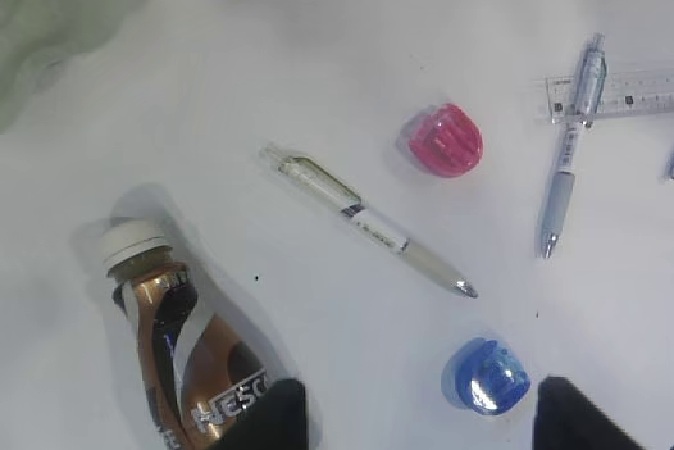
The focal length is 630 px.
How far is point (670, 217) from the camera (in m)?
0.416
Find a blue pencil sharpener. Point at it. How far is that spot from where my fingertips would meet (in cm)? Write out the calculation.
Where the fingertips would meet: at (423, 423), depth: about 12.0 cm
Blue pencil sharpener: at (487, 375), depth: about 36.6 cm
Forward = object depth - fingertip depth = 36.6 - 12.0 = 24.6 cm
Right of the fingertips: about 4.2 cm
Down from the fingertips: about 3.6 cm
Distance = sqrt(forward^2 + right^2 + down^2) = sqrt(24.6^2 + 4.2^2 + 3.6^2) = 25.2 cm
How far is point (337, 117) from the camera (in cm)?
37.0
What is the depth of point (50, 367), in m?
0.329
